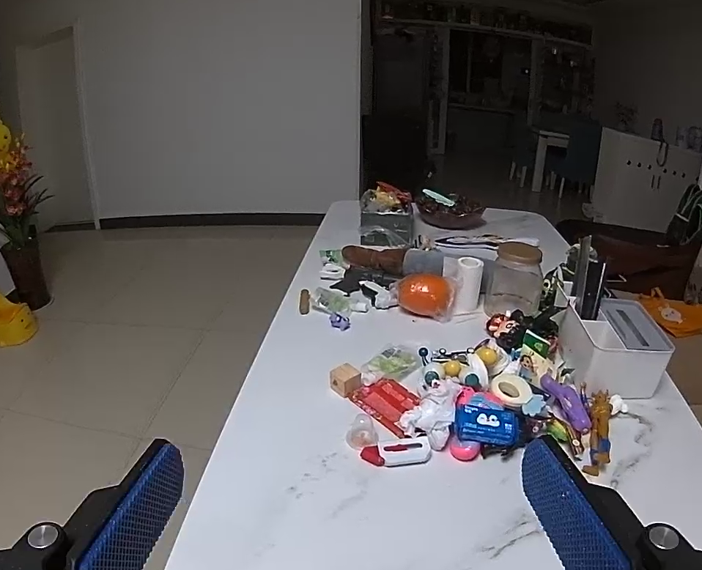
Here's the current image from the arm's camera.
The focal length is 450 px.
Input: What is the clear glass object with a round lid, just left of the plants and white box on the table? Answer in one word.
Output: Jar
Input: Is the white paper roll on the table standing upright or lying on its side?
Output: Standing upright
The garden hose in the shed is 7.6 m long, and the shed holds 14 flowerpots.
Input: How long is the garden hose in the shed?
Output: 7.6 m
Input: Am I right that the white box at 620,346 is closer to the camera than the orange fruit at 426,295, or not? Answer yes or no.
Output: yes
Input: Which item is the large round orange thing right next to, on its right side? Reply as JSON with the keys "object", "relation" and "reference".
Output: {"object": "round orange thing", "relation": "next to", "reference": "white paper roll"}
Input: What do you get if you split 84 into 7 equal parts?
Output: Each part would be 12.
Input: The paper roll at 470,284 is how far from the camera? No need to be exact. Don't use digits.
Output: thirty-five inches
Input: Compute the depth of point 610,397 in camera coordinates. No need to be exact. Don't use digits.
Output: twenty-six inches
